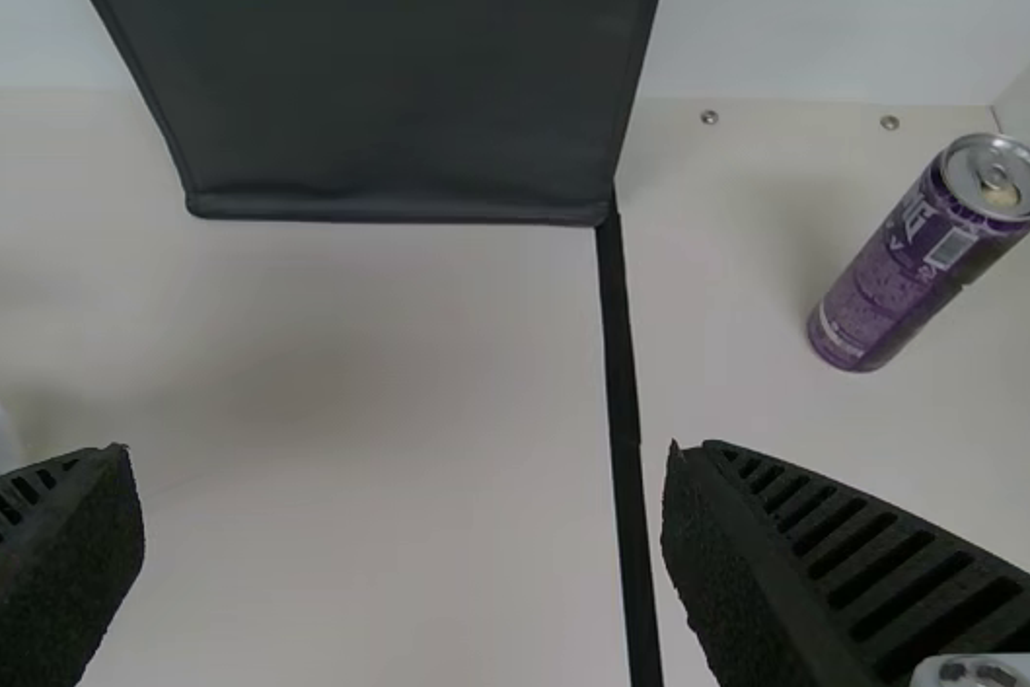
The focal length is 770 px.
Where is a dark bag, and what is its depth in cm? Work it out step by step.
Pixel: (324, 84)
Opposite edges: (141, 86), (635, 86)
Size in the image = 635 − 141 = 494 px
Actual size ≈ 29.0 cm
Depth = focal length × actual size / size in the image = 770 × 29.0 / 494 = 45.2 cm
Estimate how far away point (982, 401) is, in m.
0.49
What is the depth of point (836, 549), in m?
0.09
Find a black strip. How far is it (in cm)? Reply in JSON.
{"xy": [614, 285], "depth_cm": 52.2}
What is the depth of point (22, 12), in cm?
53.8
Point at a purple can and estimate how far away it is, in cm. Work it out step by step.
Pixel: (982, 197)
Opposite edges: (890, 212), (961, 289)
Size in the image = √((961 − 890)² + (289 − 212)²) = 105 px
Actual size ≈ 5.5 cm
Depth = focal length × actual size / size in the image = 770 × 5.5 / 105 = 40.3 cm
